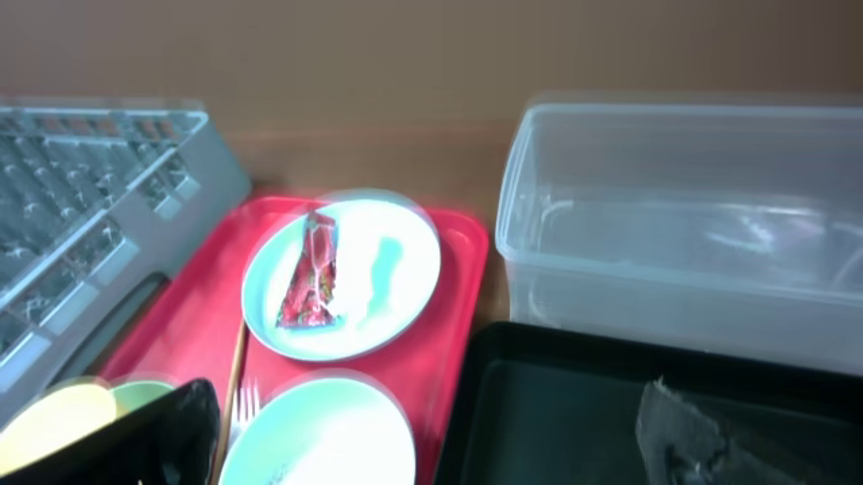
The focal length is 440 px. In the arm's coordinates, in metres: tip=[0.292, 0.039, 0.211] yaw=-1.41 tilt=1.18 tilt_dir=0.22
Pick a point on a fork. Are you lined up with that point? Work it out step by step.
Fork: at (247, 402)
Spot straight below the gripper: below the image
Error right in the image ≈ -0.175 m
Error up in the image ≈ 0.098 m
Image right, in the arm's axes = (cos(yaw), sin(yaw)) = (cos(-1.41), sin(-1.41)) = (0.160, -0.987)
Image up, in the arm's axes = (-sin(yaw), cos(yaw)) = (0.987, 0.160)
Move = error right × image right + error up × image up = -0.175 × (0.160, -0.987) + 0.098 × (0.987, 0.160) = (0.069, 0.188) m
Goal = tip + move = (0.292, 0.039) + (0.069, 0.188) = (0.361, 0.227) m
Length of the move = √(0.069² + 0.188²) = 0.200 m
Lined up (within 0.02 m)? 0.200 ≥ 0.02, so no
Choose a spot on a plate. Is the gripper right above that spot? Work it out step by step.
Plate: at (328, 435)
Spot straight below the gripper: below the image
Error right in the image ≈ -0.098 m
Error up in the image ≈ 0.065 m
Image right, in the arm's axes = (cos(yaw), sin(yaw)) = (cos(-1.41), sin(-1.41)) = (0.160, -0.987)
Image up, in the arm's axes = (-sin(yaw), cos(yaw)) = (0.987, 0.160)
Move = error right × image right + error up × image up = -0.098 × (0.160, -0.987) + 0.065 × (0.987, 0.160) = (0.048, 0.107) m
Goal = tip + move = (0.292, 0.039) + (0.048, 0.107) = (0.340, 0.146) m
Length of the move = √(0.048² + 0.107²) = 0.117 m
Lined up (within 0.02 m)? 0.117 ≥ 0.02, so no
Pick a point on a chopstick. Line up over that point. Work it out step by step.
Chopstick: at (240, 336)
Spot straight below the gripper: below the image
Error right in the image ≈ -0.198 m
Error up in the image ≈ 0.159 m
Image right, in the arm's axes = (cos(yaw), sin(yaw)) = (cos(-1.41), sin(-1.41)) = (0.160, -0.987)
Image up, in the arm's axes = (-sin(yaw), cos(yaw)) = (0.987, 0.160)
Move = error right × image right + error up × image up = -0.198 × (0.160, -0.987) + 0.159 × (0.987, 0.160) = (0.125, 0.221) m
Goal = tip + move = (0.292, 0.039) + (0.125, 0.221) = (0.417, 0.260) m
Length of the move = √(0.125² + 0.221²) = 0.254 m
Already lined up (within 0.02 m)? 0.254 ≥ 0.02, so no
